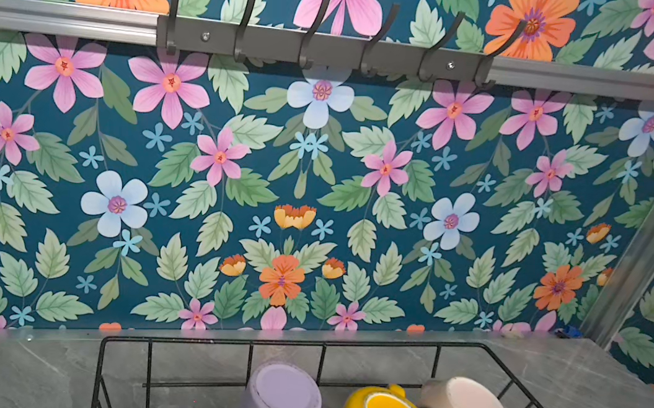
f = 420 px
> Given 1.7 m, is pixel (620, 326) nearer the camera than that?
Yes.
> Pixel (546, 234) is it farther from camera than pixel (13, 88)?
Yes.
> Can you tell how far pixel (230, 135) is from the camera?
0.522 m.
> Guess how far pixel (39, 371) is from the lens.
0.445 m.
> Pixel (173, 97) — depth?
0.472 m.
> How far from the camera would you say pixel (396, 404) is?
0.425 m.
